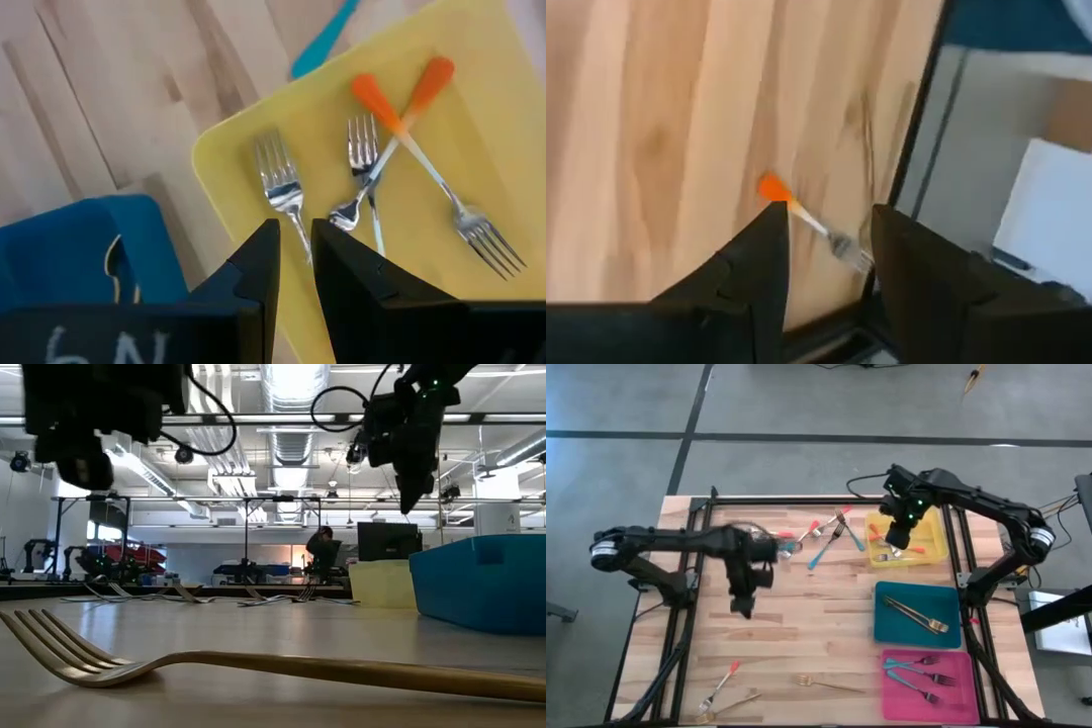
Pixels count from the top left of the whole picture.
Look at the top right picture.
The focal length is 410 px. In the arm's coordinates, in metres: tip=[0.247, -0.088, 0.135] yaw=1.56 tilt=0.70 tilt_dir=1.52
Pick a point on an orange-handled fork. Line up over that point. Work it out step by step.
Orange-handled fork: at (810, 221)
Spot straight below the gripper: (637, 108)
Error right in the picture ≈ 0.128 m
Error up in the picture ≈ -0.122 m
Picture right, in the arm's axes = (cos(yaw), sin(yaw)) = (cos(1.56), sin(1.56)) = (0.011, 1.000)
Picture up, in the arm's axes = (-sin(yaw), cos(yaw)) = (-1.000, 0.011)
Move = error right * picture right + error up * picture up = 0.128 * (0.011, 1.000) + (-0.122) * (-1.000, 0.011) = (0.123, 0.127) m
Target = tip + move = (0.247, -0.088) + (0.123, 0.127) = (0.370, 0.039) m
Distance to move = sqrt(0.123^2 + 0.127^2) = 0.177 m
Lined up to begin with (within 0.02 m)? 0.177 >= 0.02, so no
